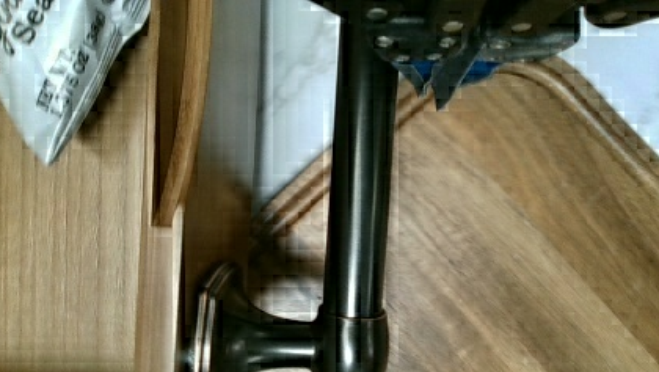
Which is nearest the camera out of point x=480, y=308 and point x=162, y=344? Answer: point x=162, y=344
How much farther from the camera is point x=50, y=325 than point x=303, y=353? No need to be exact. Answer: 70 mm
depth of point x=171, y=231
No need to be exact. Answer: 148 mm
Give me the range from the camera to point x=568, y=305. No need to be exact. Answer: 229 mm
